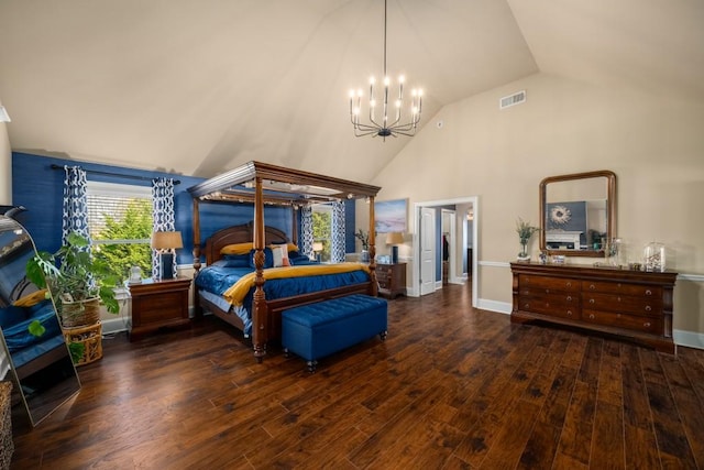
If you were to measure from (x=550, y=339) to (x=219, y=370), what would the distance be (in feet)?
13.4

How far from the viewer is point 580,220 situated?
13.3 ft

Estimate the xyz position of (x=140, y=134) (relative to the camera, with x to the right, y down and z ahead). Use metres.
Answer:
(-2.84, -1.34, 3.65)

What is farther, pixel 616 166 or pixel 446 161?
pixel 446 161

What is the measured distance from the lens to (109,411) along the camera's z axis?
84.6 inches

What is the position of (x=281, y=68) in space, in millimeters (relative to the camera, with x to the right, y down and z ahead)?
(-937, -2194, 3598)

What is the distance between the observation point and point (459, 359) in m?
3.04

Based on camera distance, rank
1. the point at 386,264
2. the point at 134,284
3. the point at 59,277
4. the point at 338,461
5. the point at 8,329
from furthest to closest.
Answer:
the point at 386,264, the point at 134,284, the point at 59,277, the point at 8,329, the point at 338,461

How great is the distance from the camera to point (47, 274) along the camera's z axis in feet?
9.05

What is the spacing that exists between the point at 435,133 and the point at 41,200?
6302mm

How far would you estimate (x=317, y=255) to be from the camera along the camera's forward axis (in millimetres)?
6383

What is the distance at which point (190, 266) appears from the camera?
184 inches

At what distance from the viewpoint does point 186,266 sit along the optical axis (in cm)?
462

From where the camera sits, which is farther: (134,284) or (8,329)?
(134,284)

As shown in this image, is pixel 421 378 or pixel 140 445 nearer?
pixel 140 445

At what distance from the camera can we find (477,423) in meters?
2.00

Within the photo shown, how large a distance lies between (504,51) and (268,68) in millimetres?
3267

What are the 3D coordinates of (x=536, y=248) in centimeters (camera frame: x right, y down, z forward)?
(300, 22, 444)

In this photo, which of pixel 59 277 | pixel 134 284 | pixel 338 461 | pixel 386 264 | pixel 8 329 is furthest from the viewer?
pixel 386 264

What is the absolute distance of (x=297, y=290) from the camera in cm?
345

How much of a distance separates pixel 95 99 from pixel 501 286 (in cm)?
630

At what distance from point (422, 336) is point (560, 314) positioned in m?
2.03

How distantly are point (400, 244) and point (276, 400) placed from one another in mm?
4552
